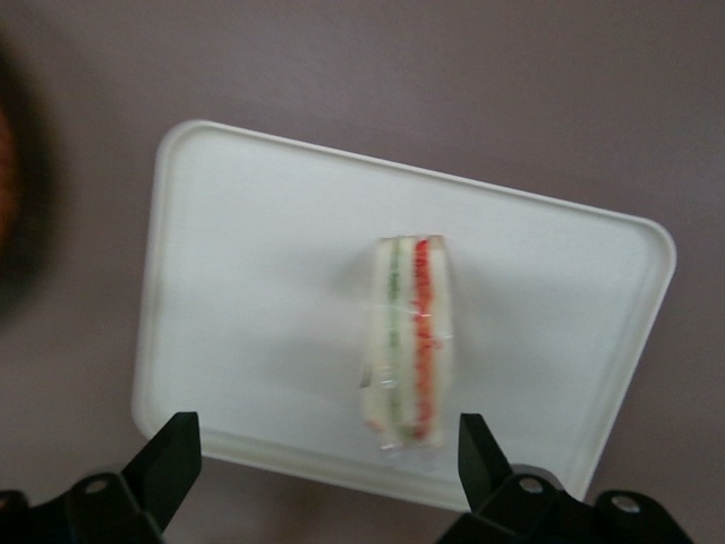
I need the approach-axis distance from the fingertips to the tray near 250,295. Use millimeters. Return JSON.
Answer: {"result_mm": 185}
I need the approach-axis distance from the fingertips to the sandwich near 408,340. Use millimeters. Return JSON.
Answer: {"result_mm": 123}
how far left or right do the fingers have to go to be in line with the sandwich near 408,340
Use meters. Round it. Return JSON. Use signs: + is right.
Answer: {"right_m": 0.04}
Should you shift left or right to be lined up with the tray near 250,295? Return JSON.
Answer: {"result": "left"}
